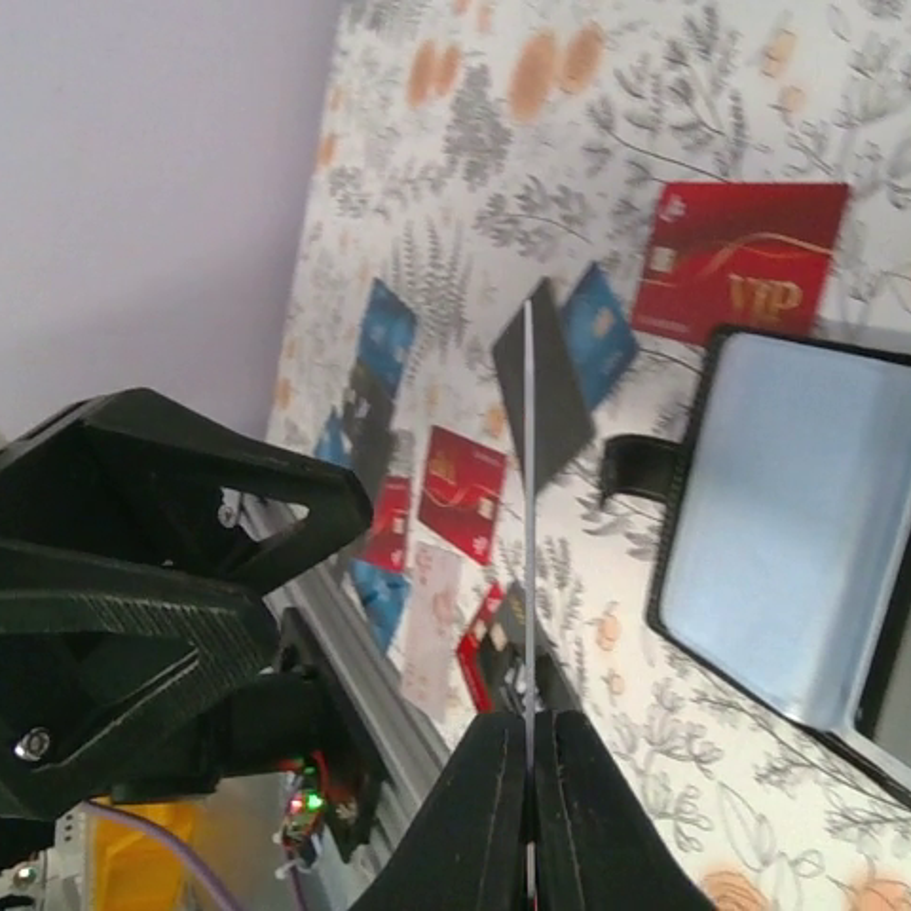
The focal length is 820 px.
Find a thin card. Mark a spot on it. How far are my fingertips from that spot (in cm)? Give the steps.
Where the fingertips would meet: at (542, 752), depth: about 9.5 cm
Thin card: at (464, 475), depth: about 40.9 cm
Forward = object depth - fingertip depth = 40.9 - 9.5 = 31.4 cm
Right of the fingertips: about -3.3 cm
Down from the fingertips: about -2.8 cm
Straight-line distance = sqrt(forward^2 + right^2 + down^2) = sqrt(31.4^2 + (-3.3)^2 + (-2.8)^2) = 31.7 cm
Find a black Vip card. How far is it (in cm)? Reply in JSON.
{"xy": [564, 431], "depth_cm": 33.6}
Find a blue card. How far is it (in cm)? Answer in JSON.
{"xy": [602, 350], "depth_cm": 31.8}
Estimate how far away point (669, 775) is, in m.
0.269
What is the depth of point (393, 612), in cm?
46.9
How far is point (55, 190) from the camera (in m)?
0.631
